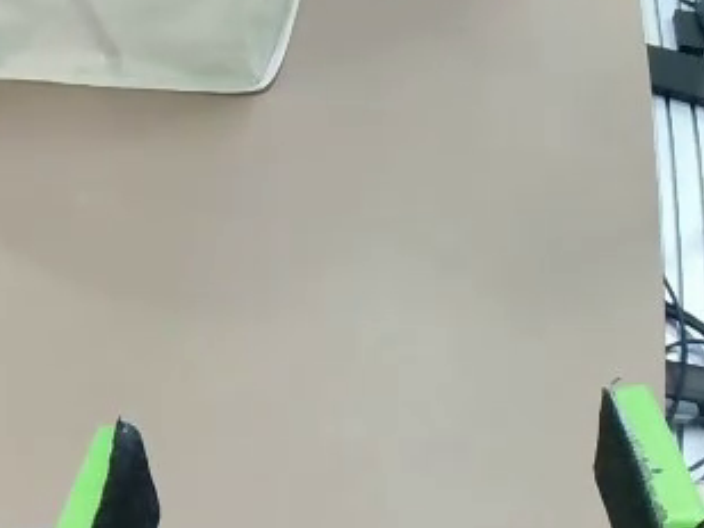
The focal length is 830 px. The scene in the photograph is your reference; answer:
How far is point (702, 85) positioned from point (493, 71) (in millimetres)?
308

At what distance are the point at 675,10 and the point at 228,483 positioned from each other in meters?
0.750

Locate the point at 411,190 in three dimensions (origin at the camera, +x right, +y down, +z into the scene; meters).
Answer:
(0.045, -0.056, 0.626)

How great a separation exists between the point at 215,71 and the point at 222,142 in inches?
2.32

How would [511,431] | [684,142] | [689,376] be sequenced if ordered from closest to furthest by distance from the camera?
[511,431]
[689,376]
[684,142]

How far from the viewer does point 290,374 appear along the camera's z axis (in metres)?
0.557

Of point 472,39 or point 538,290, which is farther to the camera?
point 472,39

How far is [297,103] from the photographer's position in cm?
66.6

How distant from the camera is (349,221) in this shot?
0.612 metres

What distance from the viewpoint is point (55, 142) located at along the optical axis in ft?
2.145

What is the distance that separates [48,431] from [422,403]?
10.07 inches

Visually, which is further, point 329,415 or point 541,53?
point 541,53

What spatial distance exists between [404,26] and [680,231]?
0.337 metres

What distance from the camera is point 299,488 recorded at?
20.47 inches

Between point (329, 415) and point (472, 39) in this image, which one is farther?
point (472, 39)

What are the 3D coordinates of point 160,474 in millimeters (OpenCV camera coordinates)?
(-124, 141, 524)

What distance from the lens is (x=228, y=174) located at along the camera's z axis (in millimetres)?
635

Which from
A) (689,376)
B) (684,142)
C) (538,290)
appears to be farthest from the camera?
(684,142)

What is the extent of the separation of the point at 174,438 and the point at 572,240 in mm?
319

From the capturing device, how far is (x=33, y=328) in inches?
22.60

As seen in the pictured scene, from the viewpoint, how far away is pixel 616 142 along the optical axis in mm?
642

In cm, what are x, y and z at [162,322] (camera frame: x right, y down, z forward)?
(-13.4, 4.2, 57.6)

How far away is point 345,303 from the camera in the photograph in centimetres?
58.1
